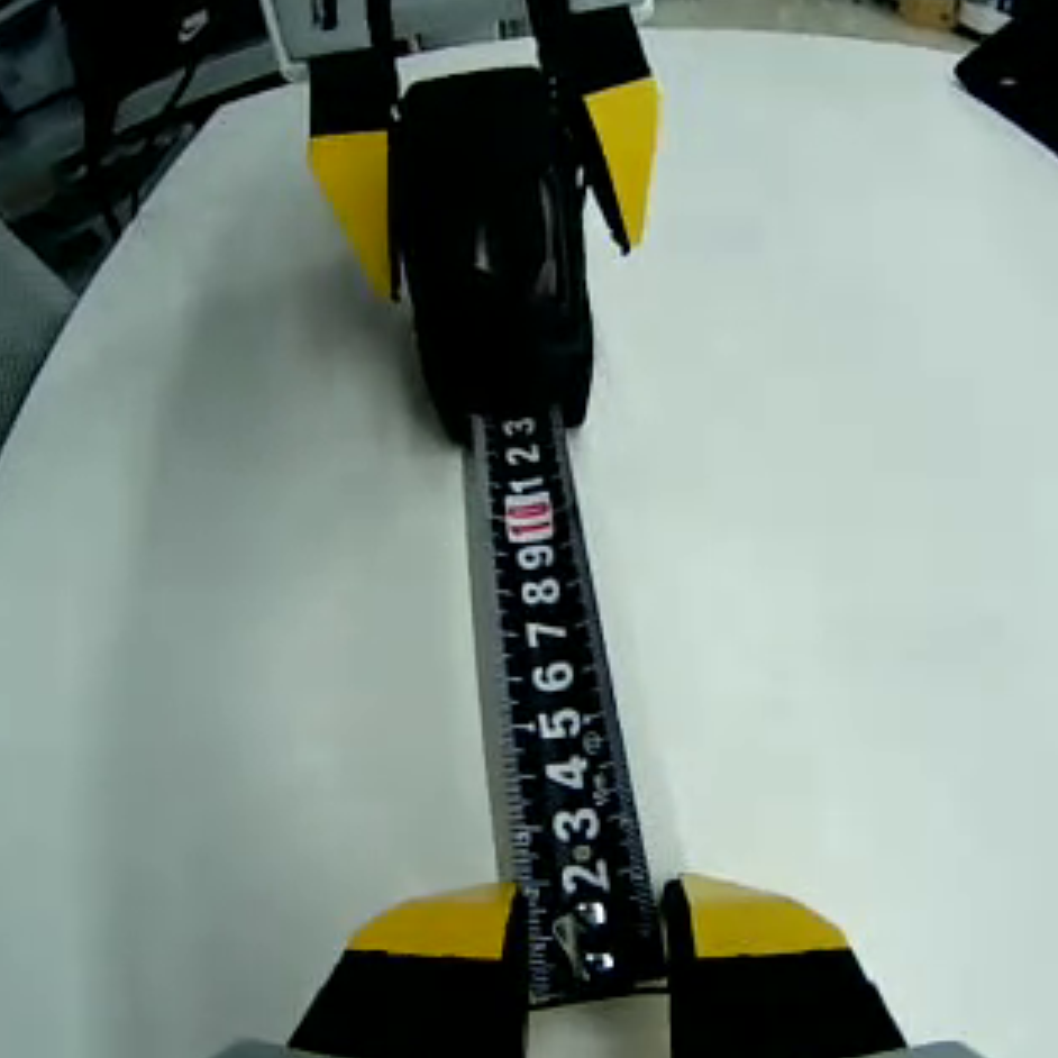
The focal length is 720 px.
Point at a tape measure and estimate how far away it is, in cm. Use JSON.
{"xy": [574, 854], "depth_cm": 12.0}
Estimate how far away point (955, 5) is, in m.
2.891
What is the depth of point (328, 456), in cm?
19.3
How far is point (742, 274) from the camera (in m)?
0.236
